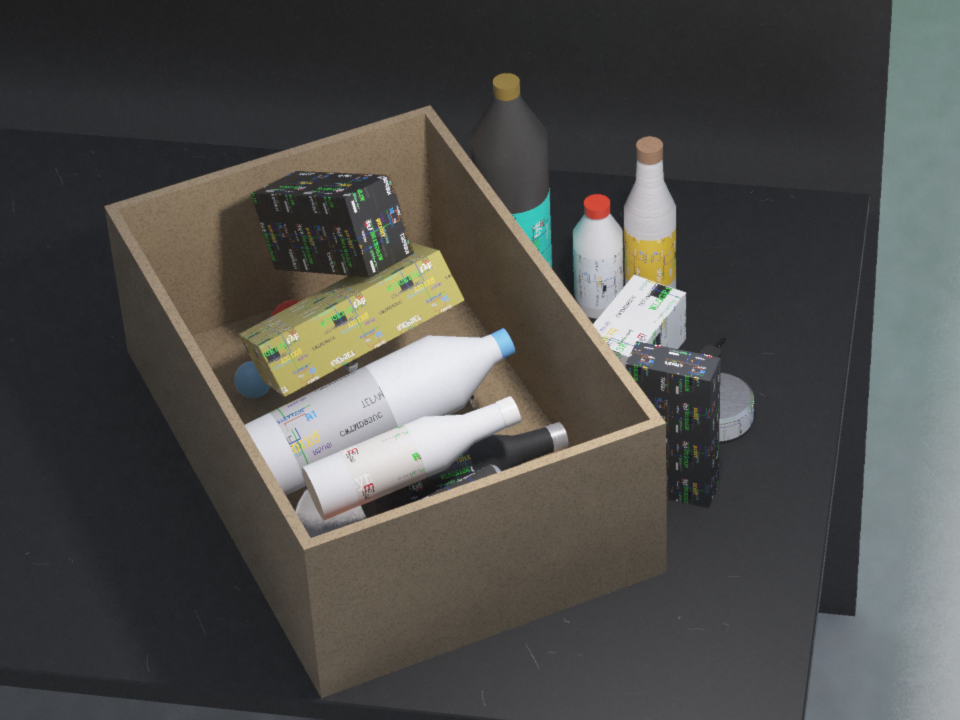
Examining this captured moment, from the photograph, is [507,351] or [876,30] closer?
[507,351]

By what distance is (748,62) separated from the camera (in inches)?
145.71

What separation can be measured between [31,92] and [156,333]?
705 millimetres

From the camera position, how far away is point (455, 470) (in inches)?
126.17

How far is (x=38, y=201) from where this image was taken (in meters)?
3.759

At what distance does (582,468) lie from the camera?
10.123 ft

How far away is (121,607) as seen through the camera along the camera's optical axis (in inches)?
127.57

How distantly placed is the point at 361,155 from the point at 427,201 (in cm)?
12.5

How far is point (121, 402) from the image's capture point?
3480mm

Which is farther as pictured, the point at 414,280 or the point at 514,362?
the point at 514,362

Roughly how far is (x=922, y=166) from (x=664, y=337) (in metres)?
1.727

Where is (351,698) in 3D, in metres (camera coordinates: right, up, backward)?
(-0.133, -0.350, -3.131)

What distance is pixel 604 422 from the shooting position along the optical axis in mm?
3243

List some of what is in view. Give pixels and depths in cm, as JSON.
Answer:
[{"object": "bottle", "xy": [597, 257], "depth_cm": 348.9}]

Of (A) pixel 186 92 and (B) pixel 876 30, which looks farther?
(A) pixel 186 92

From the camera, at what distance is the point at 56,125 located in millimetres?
3963

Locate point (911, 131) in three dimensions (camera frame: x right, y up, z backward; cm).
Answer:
(73.3, 38.8, -514.2)

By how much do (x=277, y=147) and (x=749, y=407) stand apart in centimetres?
84.7
